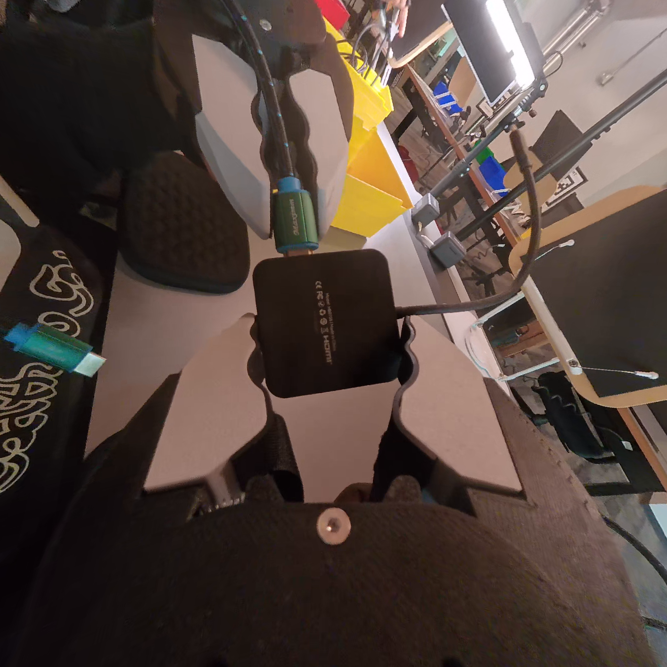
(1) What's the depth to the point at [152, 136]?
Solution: 223 millimetres
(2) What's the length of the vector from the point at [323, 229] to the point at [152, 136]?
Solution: 194 millimetres
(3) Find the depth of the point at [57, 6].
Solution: 660 millimetres
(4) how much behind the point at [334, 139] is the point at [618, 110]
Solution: 1024 millimetres
